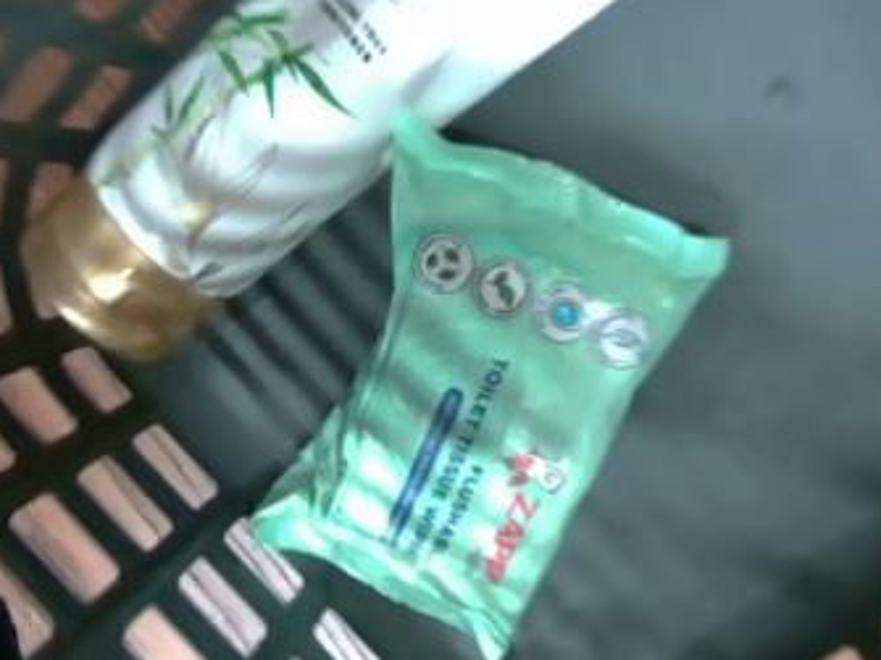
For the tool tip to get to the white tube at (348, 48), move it 23 mm left, 48 mm up and 124 mm forward.
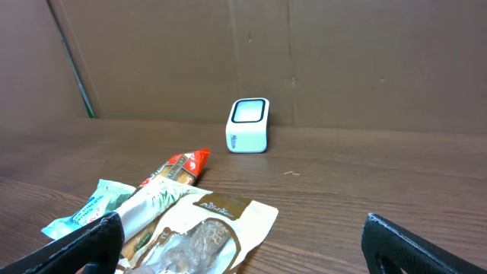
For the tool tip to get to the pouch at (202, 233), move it 50 mm left, 169 mm down and 159 mm forward.
